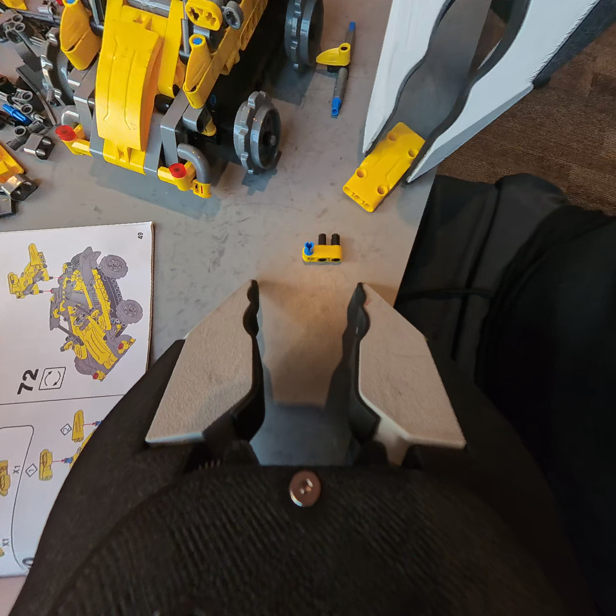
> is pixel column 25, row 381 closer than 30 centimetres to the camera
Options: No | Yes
Yes
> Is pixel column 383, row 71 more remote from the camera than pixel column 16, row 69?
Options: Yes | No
No
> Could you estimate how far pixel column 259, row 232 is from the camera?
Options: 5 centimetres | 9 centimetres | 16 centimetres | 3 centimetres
16 centimetres
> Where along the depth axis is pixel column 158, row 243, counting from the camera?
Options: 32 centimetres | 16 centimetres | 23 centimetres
16 centimetres
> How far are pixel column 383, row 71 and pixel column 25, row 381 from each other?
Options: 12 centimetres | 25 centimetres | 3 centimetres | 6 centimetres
25 centimetres
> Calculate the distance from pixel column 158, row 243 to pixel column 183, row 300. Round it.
4 centimetres
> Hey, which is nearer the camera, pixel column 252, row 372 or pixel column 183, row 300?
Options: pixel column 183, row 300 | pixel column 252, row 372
pixel column 252, row 372
